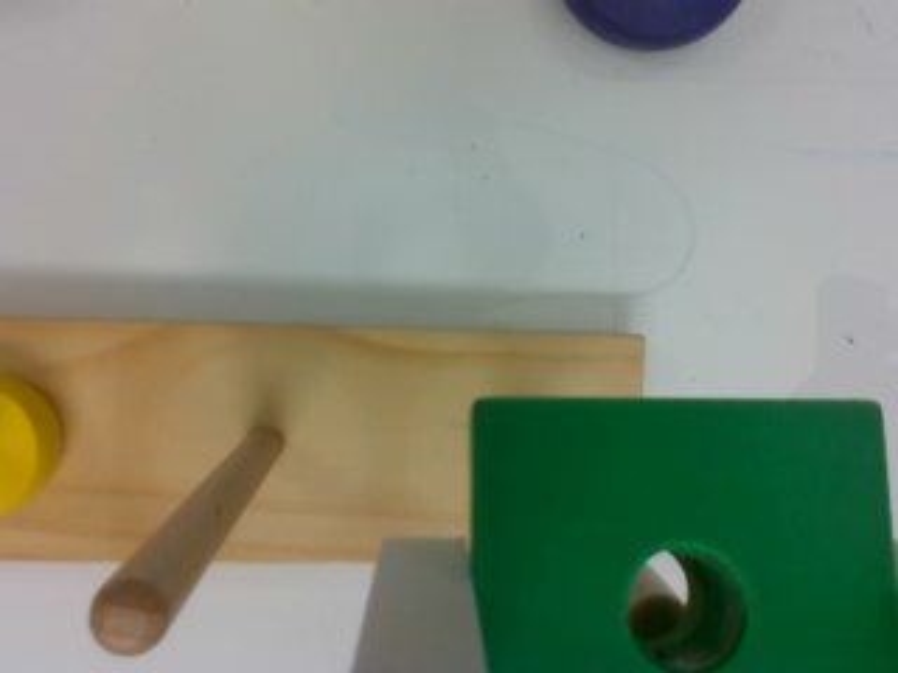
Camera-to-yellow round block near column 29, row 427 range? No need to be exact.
29 cm.
